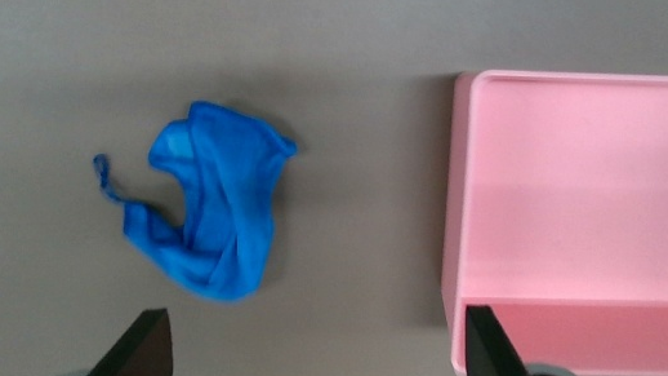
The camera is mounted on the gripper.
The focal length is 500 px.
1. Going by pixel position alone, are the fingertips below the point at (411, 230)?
Yes.
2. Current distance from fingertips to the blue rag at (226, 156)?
Around 29.3 cm, I'd say.
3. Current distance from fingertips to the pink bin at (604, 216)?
Around 39.4 cm, I'd say.
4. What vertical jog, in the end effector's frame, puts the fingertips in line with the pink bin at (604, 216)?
It's 5.3 cm down in the gripper's frame.
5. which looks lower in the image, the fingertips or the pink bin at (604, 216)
The fingertips are lower in the image.
